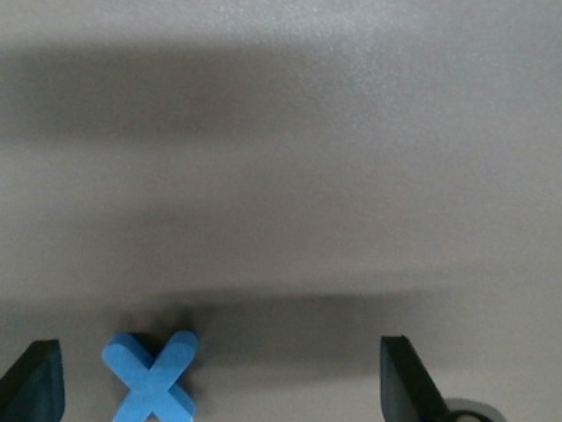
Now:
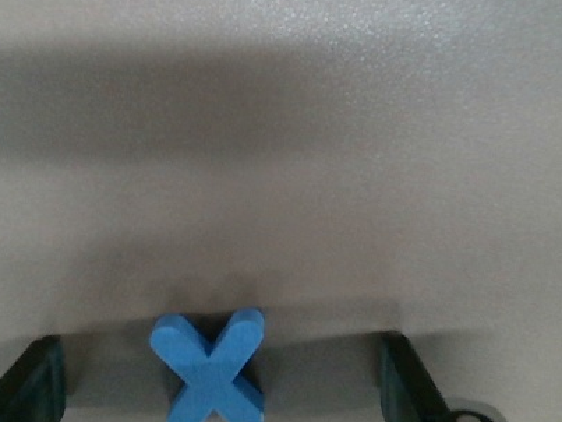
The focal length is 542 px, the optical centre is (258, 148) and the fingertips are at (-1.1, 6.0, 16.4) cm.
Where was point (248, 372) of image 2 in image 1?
[183, 381]
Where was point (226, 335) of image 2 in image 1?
[164, 354]
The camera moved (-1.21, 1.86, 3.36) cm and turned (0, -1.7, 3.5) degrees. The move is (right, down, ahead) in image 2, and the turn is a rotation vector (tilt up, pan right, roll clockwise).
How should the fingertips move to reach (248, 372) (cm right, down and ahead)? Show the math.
Same point in image 1: (183, 381)
Lens distortion: small
Without the rotation = (183, 381) rotated by (0, 1.7, -3.5) degrees = (214, 384)
Disparity in x = 214 - 248 = -34 px
Pixels from centre = 214 - 258 = -44 px
Depth = (focal length * move right - pixels from centre * move ahead) / disparity = (542 * (-1.21) - (-44) * 3.36) / (-34) = (-655.82 - (-147.84)) / (-34) = -507.98 / (-34) = 14.9 cm
Right of the camera = (x - centre x) * depth / focal length = (248 - 258) * 14.9 / 542 = -0.3 cm
Down from the camera = (y - centre y) * depth / focal length = (372 - 148) * 14.9 / 542 = 6.2 cm
Offset = (right, down, depth) - fingertips = (-0.3, 6.2, 14.9) - (-1.1, 6.0, 16.4) = (0.8, 0.2, -1.5) cm
Is that point where the fingertips would close? yes
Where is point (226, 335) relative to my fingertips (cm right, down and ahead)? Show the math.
Same point in image 1: (164, 354)
Lens distortion: small
Without the rotation = (164, 354) rotated by (0, 1.7, -3.5) degrees = (193, 358)
Disparity in x = 193 - 226 = -33 px
Pixels from centre = 193 - 258 = -65 px
Depth = (focal length * move right - pixels from centre * move ahead) / disparity = (542 * (-1.21) - (-65) * 3.36) / (-33) = (-655.82 - (-218.4)) / (-33) = -437.42 / (-33) = 13.3 cm
Right of the camera = (x - centre x) * depth / focal length = (226 - 258) * 13.3 / 542 = -0.8 cm
Down from the camera = (y - centre y) * depth / focal length = (335 - 148) * 13.3 / 542 = 4.6 cm
Offset = (right, down, depth) - fingertips = (-0.8, 4.6, 13.3) - (-1.1, 6.0, 16.4) = (0.3, -1.4, -3.1) cm
Is that point where the fingertips would close? maybe
